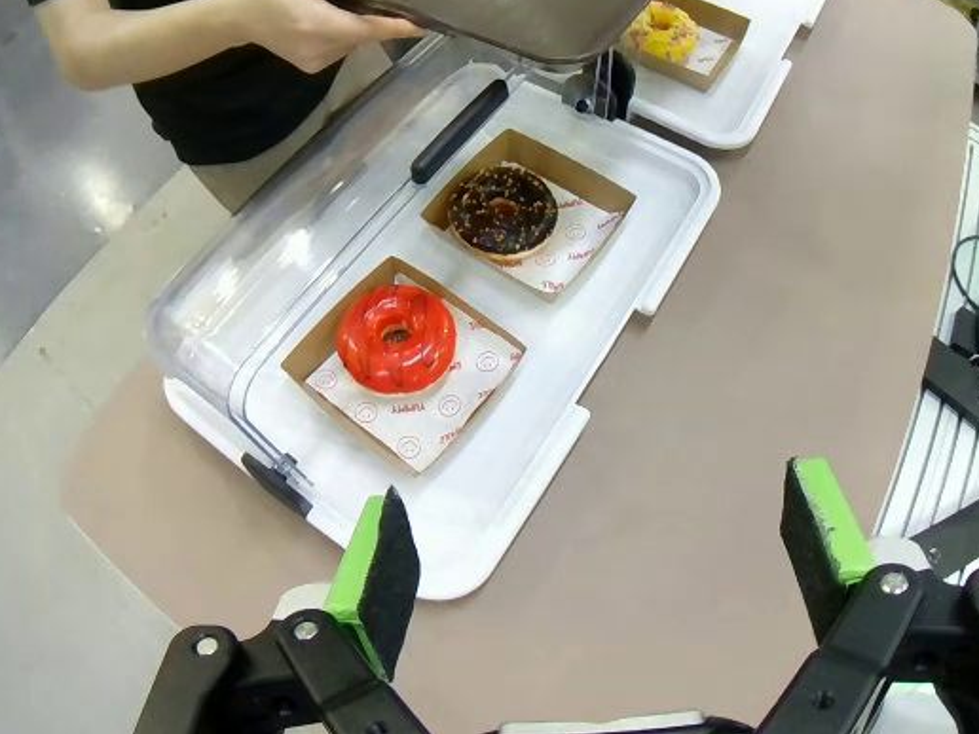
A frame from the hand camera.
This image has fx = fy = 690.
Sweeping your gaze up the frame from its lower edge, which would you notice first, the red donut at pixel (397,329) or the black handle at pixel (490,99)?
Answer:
The red donut
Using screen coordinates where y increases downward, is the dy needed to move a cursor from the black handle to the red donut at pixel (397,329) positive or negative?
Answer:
Positive
